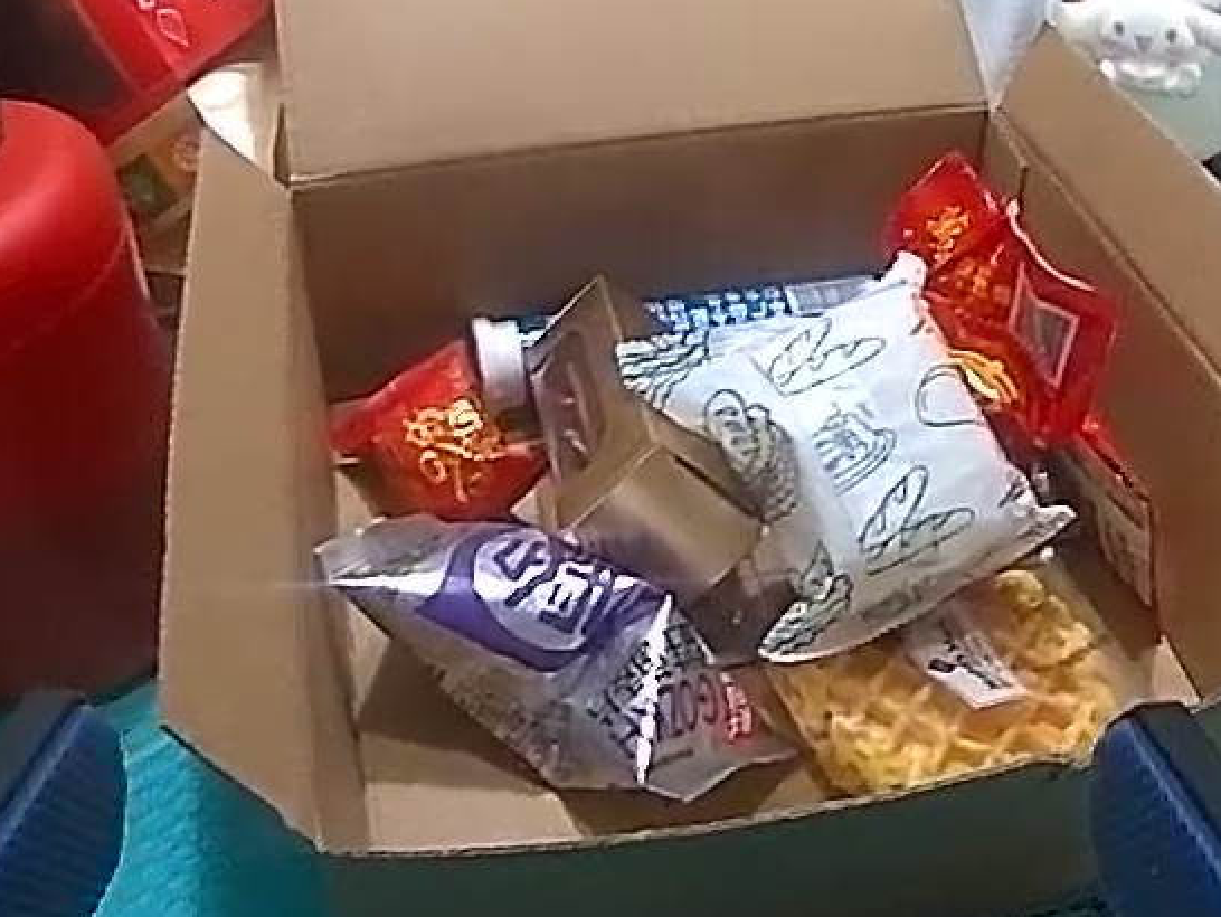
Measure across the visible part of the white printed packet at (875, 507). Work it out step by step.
True size ≈ 8.2 cm
Edge pixels: (785, 320), (927, 612)
Apparent size = sqrt((927 - 785)^2 + (612 - 320)^2) = 325 px
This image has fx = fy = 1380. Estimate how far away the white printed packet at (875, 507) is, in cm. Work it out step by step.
Depth = focal length * true size / apparent size = 1380 * 8.2 / 325 = 34.8 cm
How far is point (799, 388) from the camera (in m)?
0.331
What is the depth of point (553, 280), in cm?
45.1
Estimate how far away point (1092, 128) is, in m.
0.391
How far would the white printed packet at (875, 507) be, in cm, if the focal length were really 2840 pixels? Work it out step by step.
Depth = focal length * true size / apparent size = 2840 * 8.2 / 325 = 71.7 cm
